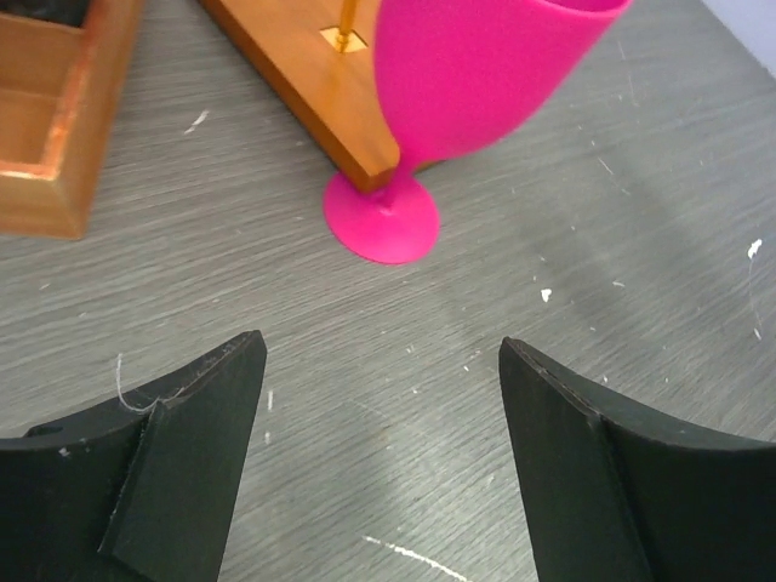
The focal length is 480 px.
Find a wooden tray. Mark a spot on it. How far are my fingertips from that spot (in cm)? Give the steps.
Where the fingertips would meet: at (381, 346), depth: about 14.9 cm
Wooden tray: at (41, 81), depth: about 24.7 cm
Ahead = object depth - fingertip depth = 24.7 - 14.9 = 9.8 cm
Right of the fingertips: about -18.0 cm
Down from the fingertips: about -12.8 cm
Distance = sqrt(ahead^2 + right^2 + down^2) = sqrt(9.8^2 + (-18.0)^2 + (-12.8)^2) = 24.2 cm
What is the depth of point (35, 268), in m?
0.22
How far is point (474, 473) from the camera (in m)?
0.24
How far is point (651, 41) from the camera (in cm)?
52.0
